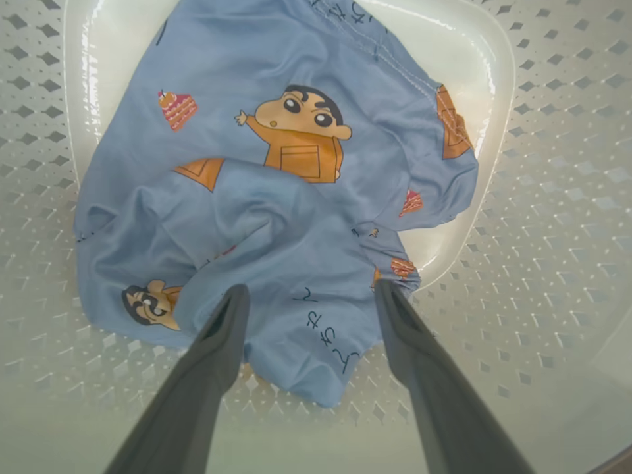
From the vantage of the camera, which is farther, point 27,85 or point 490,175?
point 490,175

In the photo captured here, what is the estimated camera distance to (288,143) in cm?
17.3

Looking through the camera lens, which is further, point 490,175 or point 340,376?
point 490,175

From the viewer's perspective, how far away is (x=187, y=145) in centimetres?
17.1

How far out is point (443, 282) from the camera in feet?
0.770

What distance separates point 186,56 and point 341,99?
84mm

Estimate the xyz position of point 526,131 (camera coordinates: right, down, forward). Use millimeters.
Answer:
(126, -63, 196)

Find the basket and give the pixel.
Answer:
[577, 164]

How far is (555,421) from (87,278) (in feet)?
0.740

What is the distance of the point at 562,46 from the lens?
0.170 m

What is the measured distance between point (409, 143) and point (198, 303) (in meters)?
0.143

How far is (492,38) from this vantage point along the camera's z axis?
0.177 meters

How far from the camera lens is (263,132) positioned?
0.173 meters

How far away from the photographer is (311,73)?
17.4 cm

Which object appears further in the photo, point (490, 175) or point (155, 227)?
point (490, 175)

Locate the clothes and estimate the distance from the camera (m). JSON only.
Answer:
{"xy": [280, 197], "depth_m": 0.160}

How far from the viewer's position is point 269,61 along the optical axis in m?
0.171

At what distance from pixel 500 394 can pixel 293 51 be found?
0.680ft

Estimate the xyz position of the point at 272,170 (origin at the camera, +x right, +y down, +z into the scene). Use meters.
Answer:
(-0.022, -0.034, 0.164)
